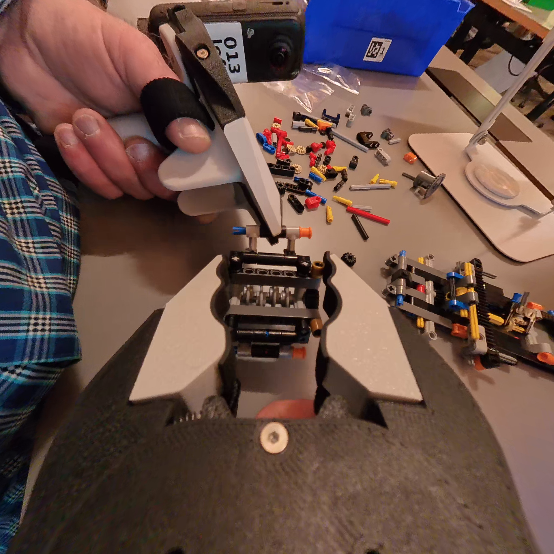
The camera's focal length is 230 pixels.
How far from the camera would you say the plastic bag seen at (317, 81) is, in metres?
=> That's 0.364 metres.
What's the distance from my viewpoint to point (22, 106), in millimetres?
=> I'd estimate 144 millimetres.
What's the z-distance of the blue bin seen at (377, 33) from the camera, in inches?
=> The depth is 14.9 inches.
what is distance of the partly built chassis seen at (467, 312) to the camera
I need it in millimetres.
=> It's 180 millimetres away.
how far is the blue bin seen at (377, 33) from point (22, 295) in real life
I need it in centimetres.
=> Roughly 56.2 centimetres.
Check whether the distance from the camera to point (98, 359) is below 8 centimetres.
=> No.
